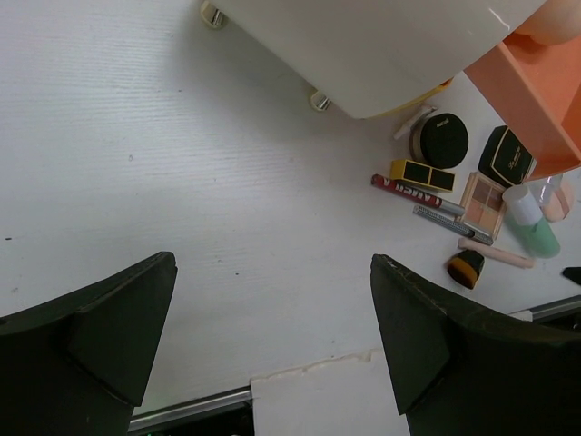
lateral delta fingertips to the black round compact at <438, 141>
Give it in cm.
Compared with the fingertips, the black round compact at <438, 141> sits off to the side by 17.6 centimetres to the right.
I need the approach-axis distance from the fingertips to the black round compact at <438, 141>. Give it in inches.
For the fingertips to be even with the black round compact at <438, 141>, the arm must advance 9.3 inches.
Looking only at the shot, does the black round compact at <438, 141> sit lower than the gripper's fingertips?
No.
